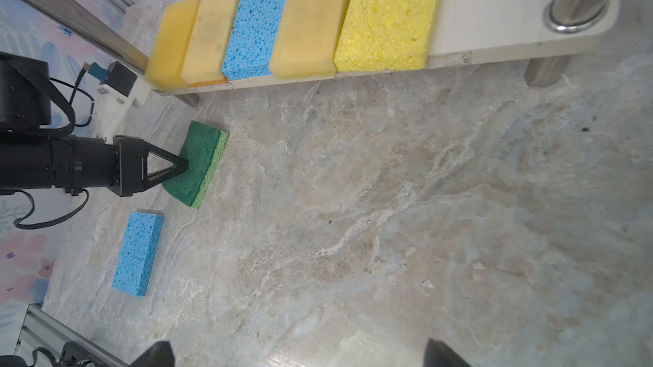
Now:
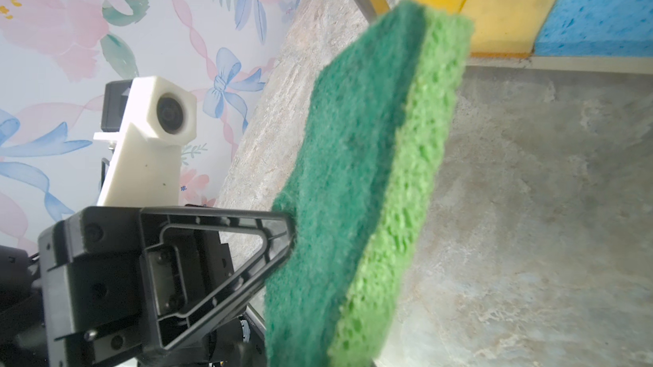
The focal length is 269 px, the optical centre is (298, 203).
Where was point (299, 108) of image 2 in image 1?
hidden
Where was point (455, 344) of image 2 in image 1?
[240, 296]
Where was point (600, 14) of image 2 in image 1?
[243, 53]
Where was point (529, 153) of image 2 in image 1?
[262, 144]
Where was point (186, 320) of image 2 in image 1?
moved
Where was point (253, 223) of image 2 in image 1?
moved
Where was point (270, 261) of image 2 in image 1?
moved
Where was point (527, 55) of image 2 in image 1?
[224, 80]
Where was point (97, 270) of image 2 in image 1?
moved
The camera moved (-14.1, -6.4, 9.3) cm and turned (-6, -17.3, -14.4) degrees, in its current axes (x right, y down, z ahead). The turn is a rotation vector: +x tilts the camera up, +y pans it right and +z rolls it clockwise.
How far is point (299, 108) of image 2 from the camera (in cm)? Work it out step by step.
Match in image 1: hidden, so can't triangulate
Depth by eye: about 51.5 cm
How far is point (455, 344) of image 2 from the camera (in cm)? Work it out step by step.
Match in image 1: (240, 296)
Lens distortion: small, but non-square pixels can throw off triangulation
Depth by eye: about 25.8 cm
